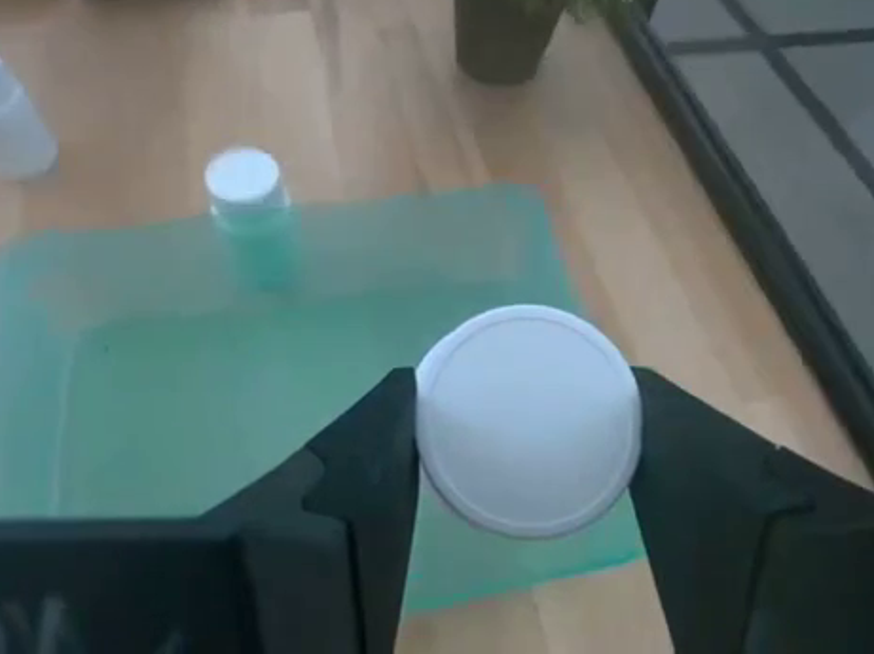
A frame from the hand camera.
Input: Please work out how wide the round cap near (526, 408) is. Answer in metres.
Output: 0.034 metres
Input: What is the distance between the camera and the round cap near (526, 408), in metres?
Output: 0.091 metres
